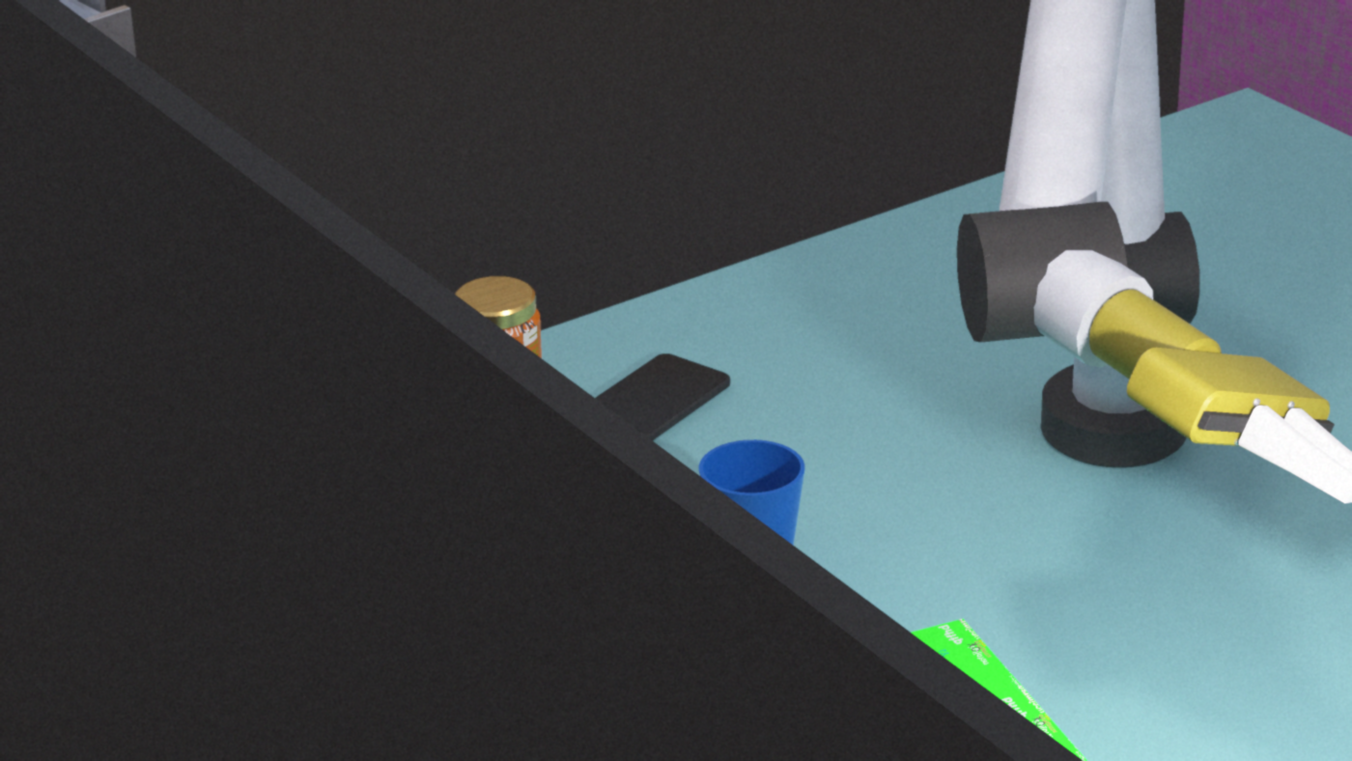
- Which has the larger distance to the camera, point 430,210 or point 736,489?
- point 430,210
- how far away is the phone at pixel 663,393 from the camera in this shot
- about 7.7 ft
- Straight-line distance, the phone at pixel 663,393 to point 467,288?
- about 0.6 ft
- Depth order question: does point 467,288 come after point 1225,404 going away from the camera? True or false?
- true
- Kindly provide the distance between point 736,489 and point 1272,509.
- about 1.3 ft
- please estimate depth for point 1272,509
- about 7.2 ft
